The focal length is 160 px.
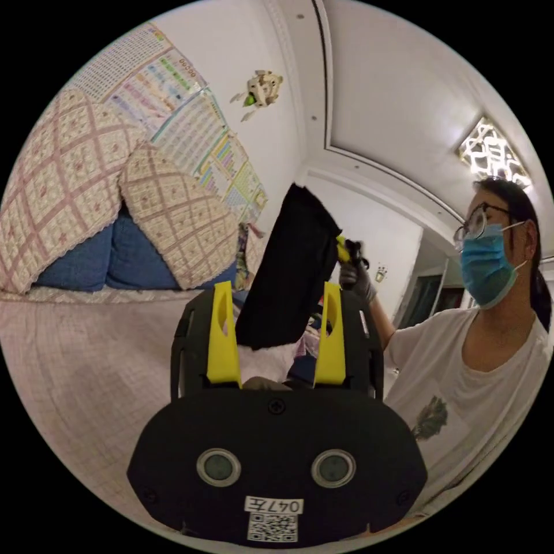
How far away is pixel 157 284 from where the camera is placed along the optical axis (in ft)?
2.720

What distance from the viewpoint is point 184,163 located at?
115.9 cm

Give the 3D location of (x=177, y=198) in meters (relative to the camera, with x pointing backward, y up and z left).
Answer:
(-0.839, 0.527, 0.646)

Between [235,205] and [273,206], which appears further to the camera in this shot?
[273,206]

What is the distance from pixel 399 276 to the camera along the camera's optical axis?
3387 millimetres

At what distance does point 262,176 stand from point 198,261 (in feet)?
7.165

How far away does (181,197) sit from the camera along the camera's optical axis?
869mm

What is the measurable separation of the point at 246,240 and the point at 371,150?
3.417 metres

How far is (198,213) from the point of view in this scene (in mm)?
1062

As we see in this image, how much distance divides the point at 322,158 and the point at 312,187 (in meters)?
0.865

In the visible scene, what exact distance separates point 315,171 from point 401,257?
10.018ft

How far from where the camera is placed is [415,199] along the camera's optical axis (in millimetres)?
2967

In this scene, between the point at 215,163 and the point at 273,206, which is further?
the point at 273,206

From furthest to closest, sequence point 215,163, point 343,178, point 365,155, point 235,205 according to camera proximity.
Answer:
point 343,178 → point 365,155 → point 235,205 → point 215,163

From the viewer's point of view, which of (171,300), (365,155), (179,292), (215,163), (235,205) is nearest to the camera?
(171,300)

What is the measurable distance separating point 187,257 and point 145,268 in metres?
0.326

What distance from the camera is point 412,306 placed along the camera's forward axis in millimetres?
4151

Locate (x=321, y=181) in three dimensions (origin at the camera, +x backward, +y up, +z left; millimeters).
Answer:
(-3607, 2532, -1100)

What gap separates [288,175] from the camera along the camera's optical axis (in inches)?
129.11

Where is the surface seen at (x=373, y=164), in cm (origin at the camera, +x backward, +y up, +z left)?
(-277.3, 267.8, -217.2)

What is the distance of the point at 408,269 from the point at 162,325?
472.2cm

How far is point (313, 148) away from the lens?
3126mm

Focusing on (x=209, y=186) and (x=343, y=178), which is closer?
(x=209, y=186)
